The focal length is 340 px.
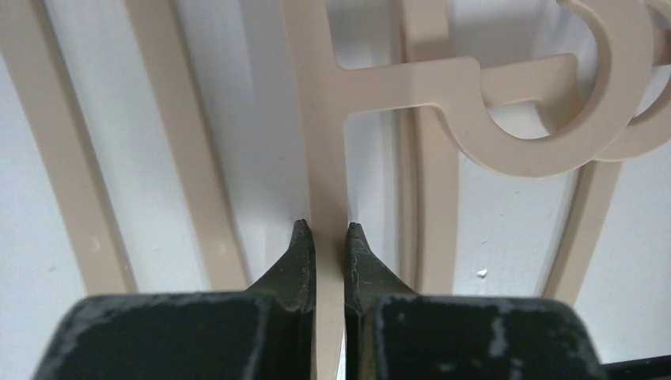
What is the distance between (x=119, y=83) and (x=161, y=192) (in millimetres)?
46

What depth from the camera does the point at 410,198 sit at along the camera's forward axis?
0.522ft

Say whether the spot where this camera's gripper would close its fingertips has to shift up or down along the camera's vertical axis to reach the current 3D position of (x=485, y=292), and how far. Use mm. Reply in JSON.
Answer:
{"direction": "down", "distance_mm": 37}

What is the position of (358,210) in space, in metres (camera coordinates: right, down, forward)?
(0.010, 0.009, 0.159)

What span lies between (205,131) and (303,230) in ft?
0.188

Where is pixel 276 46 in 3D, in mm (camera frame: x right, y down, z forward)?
(-25, -59, 138)

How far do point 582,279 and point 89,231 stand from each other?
0.811 feet

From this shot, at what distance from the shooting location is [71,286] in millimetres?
150

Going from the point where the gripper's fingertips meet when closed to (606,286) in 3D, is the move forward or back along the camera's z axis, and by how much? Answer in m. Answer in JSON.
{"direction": "forward", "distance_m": 0.045}

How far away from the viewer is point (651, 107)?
0.494ft

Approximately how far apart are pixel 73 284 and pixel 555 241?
238 millimetres

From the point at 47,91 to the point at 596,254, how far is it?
10.65 inches

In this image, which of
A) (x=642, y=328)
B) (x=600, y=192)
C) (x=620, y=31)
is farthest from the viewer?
(x=642, y=328)

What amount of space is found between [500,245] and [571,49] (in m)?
0.099

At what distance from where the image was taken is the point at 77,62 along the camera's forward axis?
0.419 ft

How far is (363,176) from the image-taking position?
0.155m

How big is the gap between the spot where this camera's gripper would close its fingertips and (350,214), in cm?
1.3

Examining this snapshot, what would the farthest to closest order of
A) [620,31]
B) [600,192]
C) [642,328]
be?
[642,328]
[600,192]
[620,31]

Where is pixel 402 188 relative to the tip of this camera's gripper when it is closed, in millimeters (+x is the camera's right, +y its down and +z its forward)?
(32, -19, 10)

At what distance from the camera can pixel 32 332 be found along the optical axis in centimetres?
15.3

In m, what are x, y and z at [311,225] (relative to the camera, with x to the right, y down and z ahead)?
(-0.011, 0.014, 0.140)

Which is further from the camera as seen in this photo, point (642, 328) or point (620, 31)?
point (642, 328)

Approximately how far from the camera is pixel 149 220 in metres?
0.148

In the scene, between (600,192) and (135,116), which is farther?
(600,192)

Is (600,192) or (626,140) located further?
(600,192)

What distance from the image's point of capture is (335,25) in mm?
138

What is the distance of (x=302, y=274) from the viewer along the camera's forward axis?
0.090 meters
